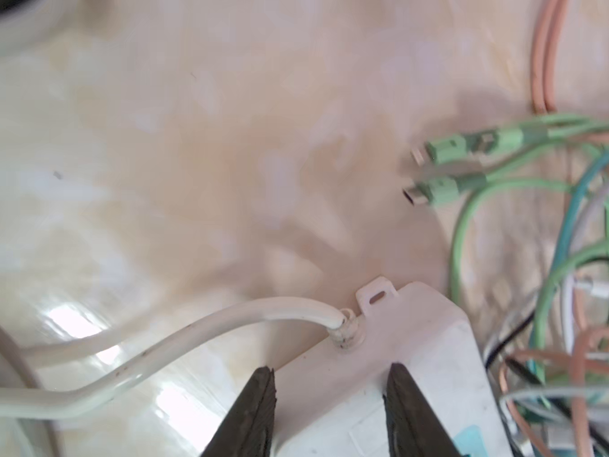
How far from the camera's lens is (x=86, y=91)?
89mm

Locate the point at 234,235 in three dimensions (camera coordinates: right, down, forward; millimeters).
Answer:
(-24, 2, 107)

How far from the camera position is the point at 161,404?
0.114 m

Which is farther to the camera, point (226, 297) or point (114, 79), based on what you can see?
point (226, 297)

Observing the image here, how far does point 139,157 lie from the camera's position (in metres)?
0.095

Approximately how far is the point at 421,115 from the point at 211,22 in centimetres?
7.9

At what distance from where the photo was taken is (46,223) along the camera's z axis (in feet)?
0.308

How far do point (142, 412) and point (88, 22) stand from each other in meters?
0.116

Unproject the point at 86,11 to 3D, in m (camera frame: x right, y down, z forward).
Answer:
(-0.059, -0.056, 0.085)

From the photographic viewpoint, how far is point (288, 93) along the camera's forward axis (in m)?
0.101

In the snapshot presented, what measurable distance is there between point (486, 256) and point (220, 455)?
12.7 centimetres

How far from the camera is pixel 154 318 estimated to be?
0.107 m

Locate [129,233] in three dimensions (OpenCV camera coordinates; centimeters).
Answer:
(-5.4, 0.1, 10.0)

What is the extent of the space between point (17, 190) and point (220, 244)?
0.056 m

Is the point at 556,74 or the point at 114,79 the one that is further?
the point at 556,74

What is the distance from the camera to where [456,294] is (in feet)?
0.431

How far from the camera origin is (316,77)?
0.332 ft

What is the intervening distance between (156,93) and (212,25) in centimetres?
2.6

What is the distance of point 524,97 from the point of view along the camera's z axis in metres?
0.121

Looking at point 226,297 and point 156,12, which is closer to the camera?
point 156,12

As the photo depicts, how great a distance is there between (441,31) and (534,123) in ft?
0.174
